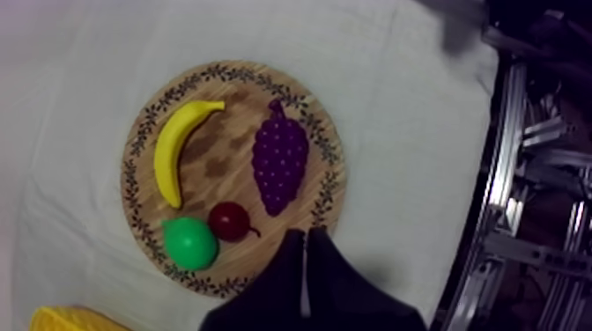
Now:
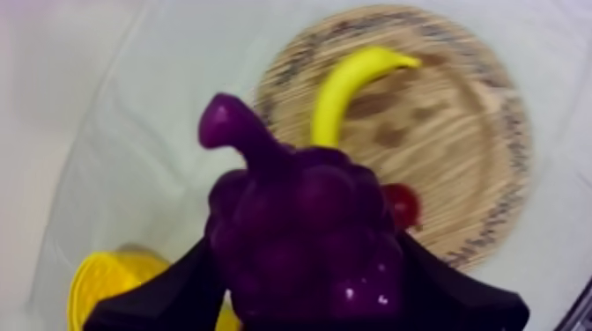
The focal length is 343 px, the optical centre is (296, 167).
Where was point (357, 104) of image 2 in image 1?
[189, 151]
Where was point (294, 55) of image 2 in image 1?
[139, 127]
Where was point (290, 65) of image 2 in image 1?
[139, 136]
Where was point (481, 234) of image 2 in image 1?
[313, 224]
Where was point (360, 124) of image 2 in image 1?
[194, 165]
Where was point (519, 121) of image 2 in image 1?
[320, 120]
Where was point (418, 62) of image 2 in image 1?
[225, 102]
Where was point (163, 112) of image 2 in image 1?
[69, 193]
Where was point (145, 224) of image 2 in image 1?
[75, 283]
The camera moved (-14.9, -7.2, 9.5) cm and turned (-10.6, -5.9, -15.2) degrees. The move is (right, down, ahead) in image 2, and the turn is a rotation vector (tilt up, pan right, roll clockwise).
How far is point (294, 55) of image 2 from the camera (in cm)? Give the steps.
Match in image 1: (139, 127)
Lens distortion: too large to triangulate
Estimated depth: about 37.3 cm
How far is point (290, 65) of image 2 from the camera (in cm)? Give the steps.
Match in image 1: (139, 136)
Lens distortion: too large to triangulate
Estimated depth: about 37.5 cm
